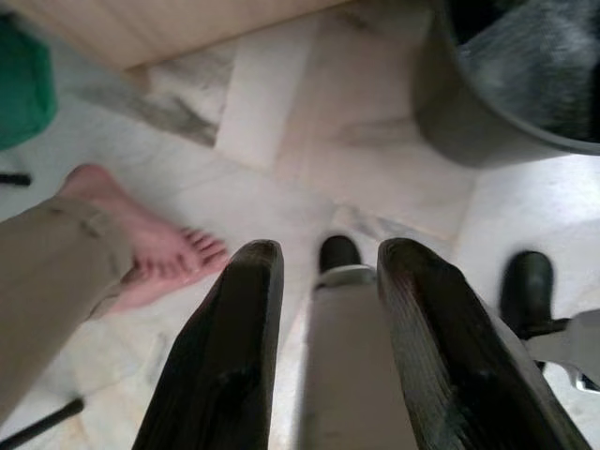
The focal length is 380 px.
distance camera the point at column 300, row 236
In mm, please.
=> I'd say 631 mm.
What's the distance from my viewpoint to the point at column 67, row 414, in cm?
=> The point at column 67, row 414 sits about 64.6 cm away.
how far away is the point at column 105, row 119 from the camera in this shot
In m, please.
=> Its depth is about 0.661 m.
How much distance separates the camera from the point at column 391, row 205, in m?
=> Estimated at 0.616 m.
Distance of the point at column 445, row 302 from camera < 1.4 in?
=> no
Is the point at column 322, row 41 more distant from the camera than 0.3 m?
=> yes
